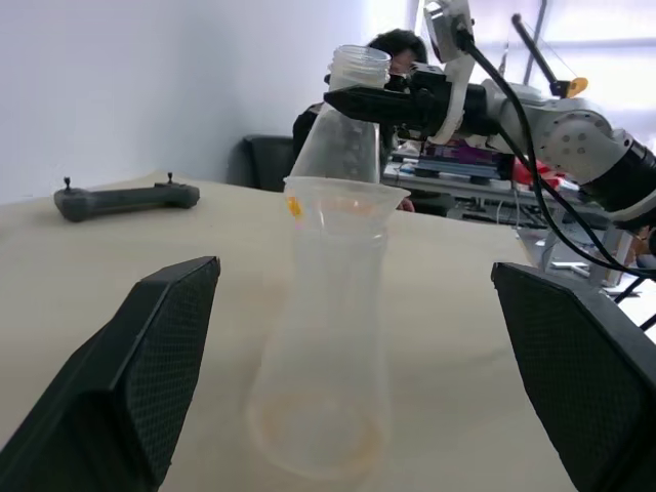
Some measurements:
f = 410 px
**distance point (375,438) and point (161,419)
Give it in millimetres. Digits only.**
192

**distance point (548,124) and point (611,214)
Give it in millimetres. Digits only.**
99

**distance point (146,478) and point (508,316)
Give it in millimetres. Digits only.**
82

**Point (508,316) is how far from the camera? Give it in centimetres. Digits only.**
9.5

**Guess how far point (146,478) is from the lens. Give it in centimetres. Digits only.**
6.5

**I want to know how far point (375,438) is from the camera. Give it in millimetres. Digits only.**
232

